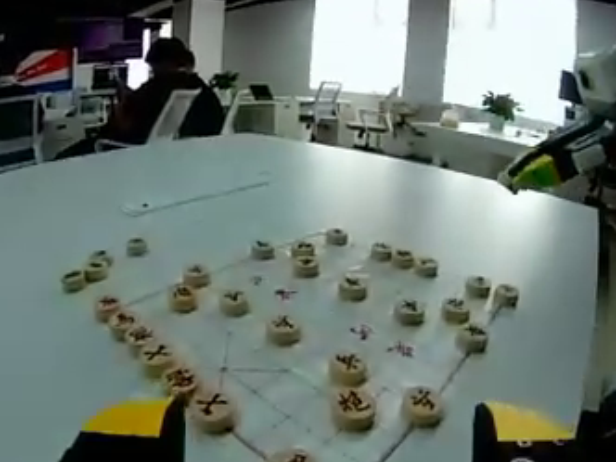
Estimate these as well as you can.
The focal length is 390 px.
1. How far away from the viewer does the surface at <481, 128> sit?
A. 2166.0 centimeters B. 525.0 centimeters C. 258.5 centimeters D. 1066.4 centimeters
C
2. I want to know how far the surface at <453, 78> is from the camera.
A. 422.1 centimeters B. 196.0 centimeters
A
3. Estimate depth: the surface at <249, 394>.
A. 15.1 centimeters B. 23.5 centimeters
B
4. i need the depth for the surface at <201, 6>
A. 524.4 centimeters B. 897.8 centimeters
A
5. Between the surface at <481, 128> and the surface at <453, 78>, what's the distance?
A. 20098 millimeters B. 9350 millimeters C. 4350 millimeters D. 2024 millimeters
D
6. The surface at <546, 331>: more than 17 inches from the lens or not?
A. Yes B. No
B
